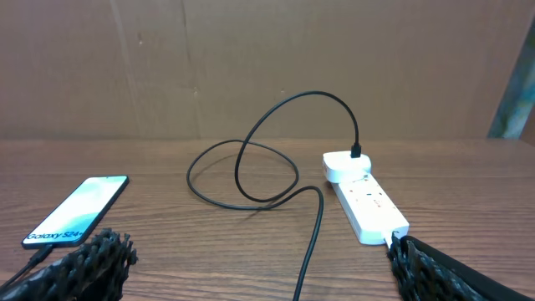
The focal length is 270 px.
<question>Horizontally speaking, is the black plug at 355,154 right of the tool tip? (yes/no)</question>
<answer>Yes.</answer>
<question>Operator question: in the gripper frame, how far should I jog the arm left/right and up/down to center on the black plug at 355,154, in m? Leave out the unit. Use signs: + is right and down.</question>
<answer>(0.135, 0.106)</answer>
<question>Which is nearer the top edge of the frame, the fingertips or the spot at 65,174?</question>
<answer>The spot at 65,174.</answer>
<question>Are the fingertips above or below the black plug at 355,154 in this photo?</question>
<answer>Below.</answer>
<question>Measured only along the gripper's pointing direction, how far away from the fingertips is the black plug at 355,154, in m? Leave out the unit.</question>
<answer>0.300</answer>
